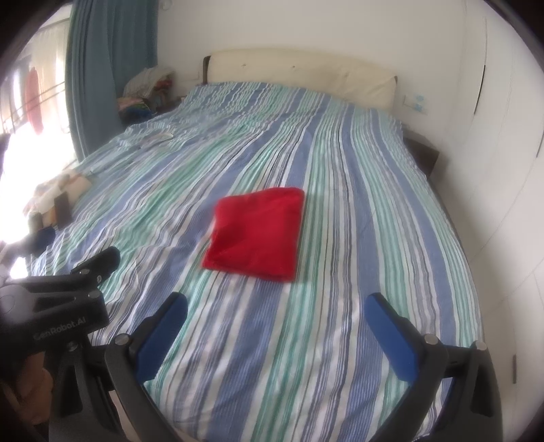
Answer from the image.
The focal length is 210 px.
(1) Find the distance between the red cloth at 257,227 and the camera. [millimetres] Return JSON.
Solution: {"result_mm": 431}
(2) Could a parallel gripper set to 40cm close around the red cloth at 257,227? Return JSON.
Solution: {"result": true}
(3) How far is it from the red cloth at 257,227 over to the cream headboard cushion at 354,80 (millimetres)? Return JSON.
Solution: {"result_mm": 1522}
